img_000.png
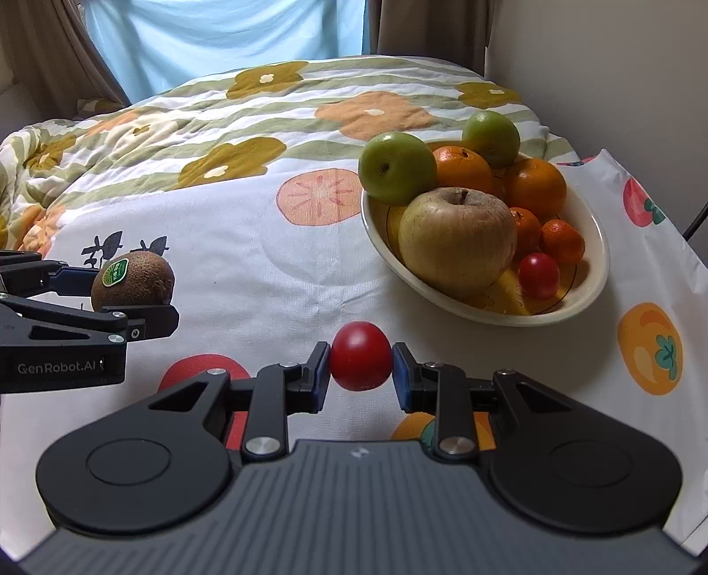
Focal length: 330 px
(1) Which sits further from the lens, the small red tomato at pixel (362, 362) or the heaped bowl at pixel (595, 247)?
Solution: The heaped bowl.
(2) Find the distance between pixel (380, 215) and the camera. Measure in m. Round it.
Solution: 0.22 m.
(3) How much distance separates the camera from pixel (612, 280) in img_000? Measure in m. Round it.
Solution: 0.22 m.
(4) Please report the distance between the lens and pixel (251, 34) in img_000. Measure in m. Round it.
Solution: 1.12 m.
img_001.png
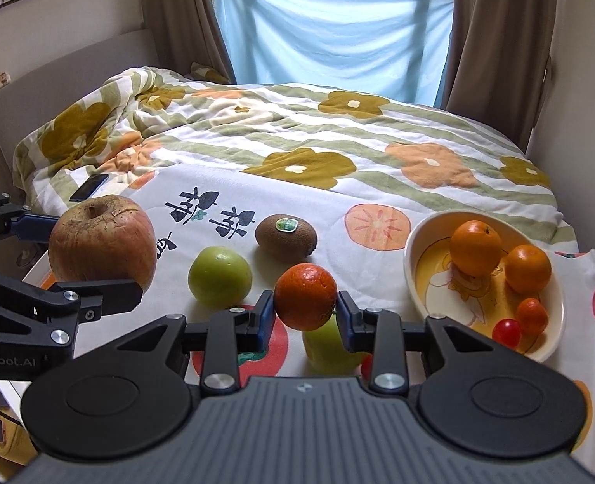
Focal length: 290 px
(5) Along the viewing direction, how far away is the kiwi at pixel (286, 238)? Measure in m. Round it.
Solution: 0.27 m.
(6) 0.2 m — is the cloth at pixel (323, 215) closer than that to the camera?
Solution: No.
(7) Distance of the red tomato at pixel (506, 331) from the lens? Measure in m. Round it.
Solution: 0.20 m.
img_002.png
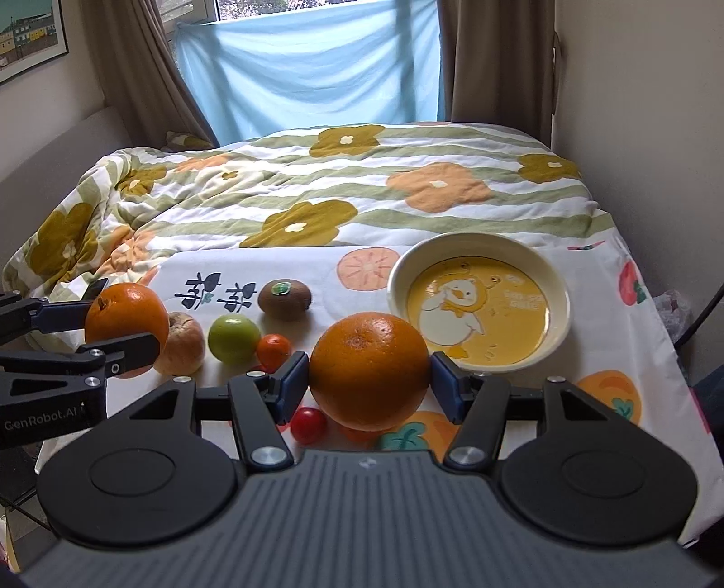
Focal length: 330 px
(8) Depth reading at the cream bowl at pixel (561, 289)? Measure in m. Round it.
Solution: 0.32 m.
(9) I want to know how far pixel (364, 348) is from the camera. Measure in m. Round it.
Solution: 0.13 m.
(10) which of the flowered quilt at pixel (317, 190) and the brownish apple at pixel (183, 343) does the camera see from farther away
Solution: The flowered quilt.
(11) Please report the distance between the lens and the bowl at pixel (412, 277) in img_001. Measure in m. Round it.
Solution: 0.25 m.
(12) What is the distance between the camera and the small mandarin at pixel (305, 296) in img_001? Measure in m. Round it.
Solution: 0.13 m.
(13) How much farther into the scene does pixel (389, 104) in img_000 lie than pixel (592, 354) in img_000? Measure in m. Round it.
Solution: 0.61 m.
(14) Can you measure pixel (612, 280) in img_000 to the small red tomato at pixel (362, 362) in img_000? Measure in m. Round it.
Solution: 0.24 m.
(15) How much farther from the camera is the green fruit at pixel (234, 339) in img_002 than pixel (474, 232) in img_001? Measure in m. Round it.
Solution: 0.06 m.
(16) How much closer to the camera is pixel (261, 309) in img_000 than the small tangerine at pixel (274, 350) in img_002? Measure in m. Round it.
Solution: 0.09 m.
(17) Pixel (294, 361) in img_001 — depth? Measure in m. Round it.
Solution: 0.22 m.
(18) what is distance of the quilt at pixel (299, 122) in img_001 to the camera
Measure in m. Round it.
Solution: 0.97 m.
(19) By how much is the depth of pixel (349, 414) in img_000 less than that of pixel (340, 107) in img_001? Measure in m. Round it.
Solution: 0.88 m.
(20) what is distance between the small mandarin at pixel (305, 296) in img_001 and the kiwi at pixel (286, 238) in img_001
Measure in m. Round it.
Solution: 0.15 m.
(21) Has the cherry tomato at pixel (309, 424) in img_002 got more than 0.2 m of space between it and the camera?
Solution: Yes.
